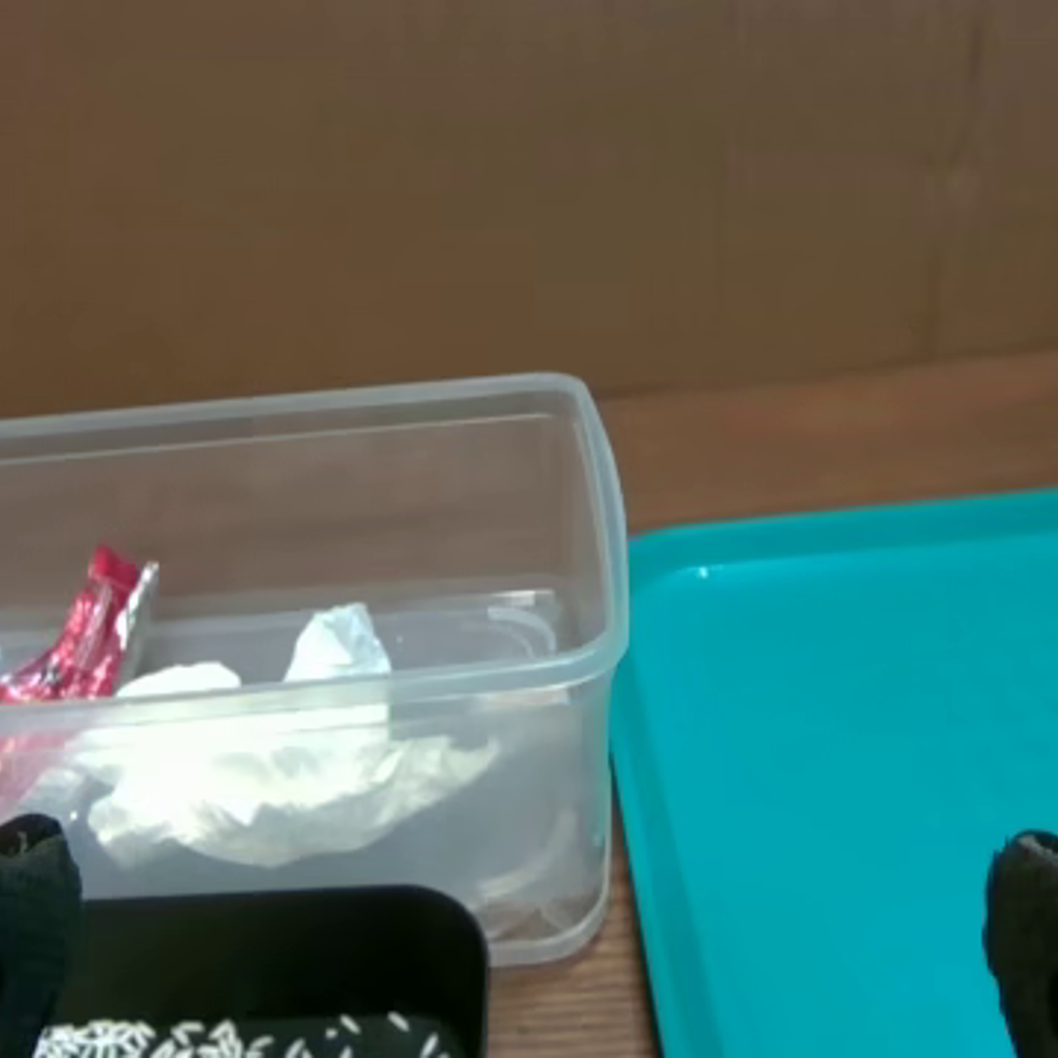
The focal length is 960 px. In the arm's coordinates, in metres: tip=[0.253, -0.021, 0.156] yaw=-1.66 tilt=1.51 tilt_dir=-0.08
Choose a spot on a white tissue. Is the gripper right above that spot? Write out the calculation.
White tissue: at (263, 789)
Going straight down, the gripper lands: below the image
Offset right in the image: about -0.076 m
Offset up in the image: about 0.112 m
Image right, in the arm's axes = (cos(yaw), sin(yaw)) = (cos(-1.66), sin(-1.66)) = (-0.089, -0.996)
Image up, in the arm's axes = (-sin(yaw), cos(yaw)) = (0.996, -0.089)
Move = offset right * image right + offset up * image up = -0.076 * (-0.089, -0.996) + 0.112 * (0.996, -0.089) = (0.118, 0.066) m
New position = tip + move = (0.253, -0.021) + (0.118, 0.066) = (0.371, 0.045) m
Length of the move = sqrt(0.118^2 + 0.066^2) = 0.135 m
Lined up (within 0.02 m)? 0.135 >= 0.02, so no
